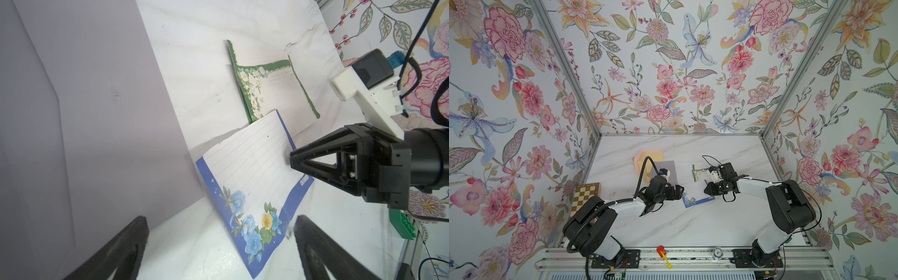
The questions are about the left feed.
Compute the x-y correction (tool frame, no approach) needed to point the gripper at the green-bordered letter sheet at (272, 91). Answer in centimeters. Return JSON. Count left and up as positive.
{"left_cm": -8.2, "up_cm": 3.2}
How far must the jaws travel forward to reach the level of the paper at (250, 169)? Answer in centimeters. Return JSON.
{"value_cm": 9.2}
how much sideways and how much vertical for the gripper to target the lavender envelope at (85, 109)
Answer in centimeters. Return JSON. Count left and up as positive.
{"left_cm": 10.6, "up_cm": 5.1}
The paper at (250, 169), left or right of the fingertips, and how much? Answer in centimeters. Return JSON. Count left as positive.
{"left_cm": -3.4}
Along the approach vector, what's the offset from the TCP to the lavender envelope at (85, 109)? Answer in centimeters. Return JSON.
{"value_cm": 5.5}
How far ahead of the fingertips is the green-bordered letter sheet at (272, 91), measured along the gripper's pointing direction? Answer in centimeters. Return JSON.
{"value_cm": 20.0}
